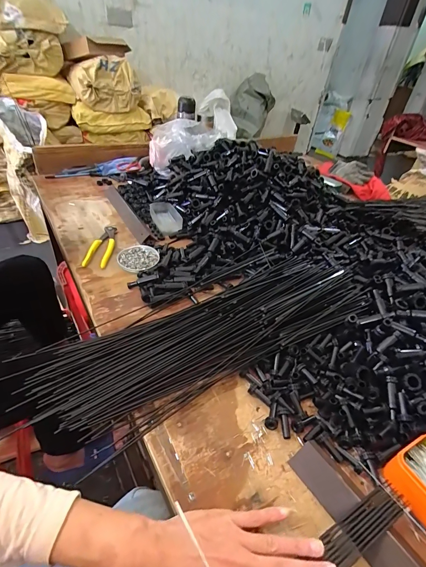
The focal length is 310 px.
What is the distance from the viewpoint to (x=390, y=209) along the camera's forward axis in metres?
0.866

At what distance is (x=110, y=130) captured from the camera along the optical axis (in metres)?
1.961

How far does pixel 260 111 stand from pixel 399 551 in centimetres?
282.5

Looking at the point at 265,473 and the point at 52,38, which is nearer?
the point at 265,473

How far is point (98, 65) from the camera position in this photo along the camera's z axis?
69.74 inches

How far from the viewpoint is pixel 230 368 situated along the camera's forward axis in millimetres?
470

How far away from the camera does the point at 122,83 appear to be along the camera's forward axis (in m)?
1.885

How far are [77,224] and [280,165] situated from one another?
1.840ft

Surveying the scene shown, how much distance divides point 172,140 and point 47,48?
1.481 metres

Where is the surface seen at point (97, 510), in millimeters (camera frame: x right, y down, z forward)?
(-118, 232, 313)

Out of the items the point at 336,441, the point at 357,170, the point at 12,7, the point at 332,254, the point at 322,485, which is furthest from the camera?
the point at 12,7

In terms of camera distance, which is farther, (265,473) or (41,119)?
(41,119)

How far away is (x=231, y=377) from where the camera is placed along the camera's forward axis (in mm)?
485

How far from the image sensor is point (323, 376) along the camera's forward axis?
0.489 meters

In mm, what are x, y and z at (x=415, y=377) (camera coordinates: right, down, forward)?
(293, 135, 444)

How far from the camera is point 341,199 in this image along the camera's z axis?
898 millimetres

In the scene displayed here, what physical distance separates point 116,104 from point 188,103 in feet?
3.552

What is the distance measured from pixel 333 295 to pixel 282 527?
1.208ft

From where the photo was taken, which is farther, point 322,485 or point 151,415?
point 151,415

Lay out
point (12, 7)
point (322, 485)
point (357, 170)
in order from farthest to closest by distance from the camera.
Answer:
point (12, 7) > point (357, 170) > point (322, 485)

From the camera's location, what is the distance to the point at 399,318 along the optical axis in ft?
1.708

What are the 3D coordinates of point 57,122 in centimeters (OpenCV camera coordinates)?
(-97.7, -101.4, 193.5)

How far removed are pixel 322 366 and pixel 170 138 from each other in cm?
75.8
